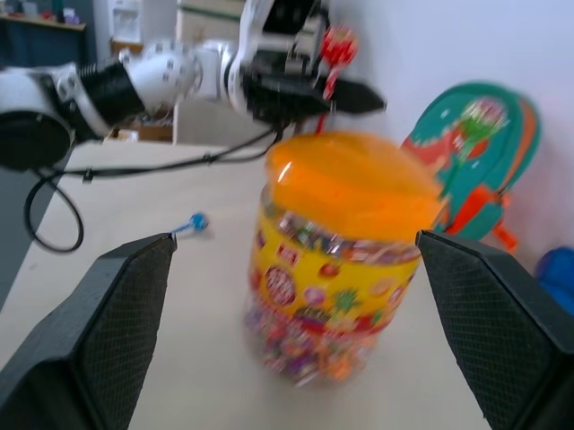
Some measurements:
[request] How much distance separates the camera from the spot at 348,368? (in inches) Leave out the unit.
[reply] 12.8
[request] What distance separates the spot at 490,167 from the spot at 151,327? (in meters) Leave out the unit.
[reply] 0.599
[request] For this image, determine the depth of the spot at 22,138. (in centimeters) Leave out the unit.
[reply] 28.7
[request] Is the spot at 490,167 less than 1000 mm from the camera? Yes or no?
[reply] Yes
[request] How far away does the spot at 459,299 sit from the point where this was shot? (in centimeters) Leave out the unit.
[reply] 8.1
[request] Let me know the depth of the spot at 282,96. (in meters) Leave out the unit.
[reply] 0.283
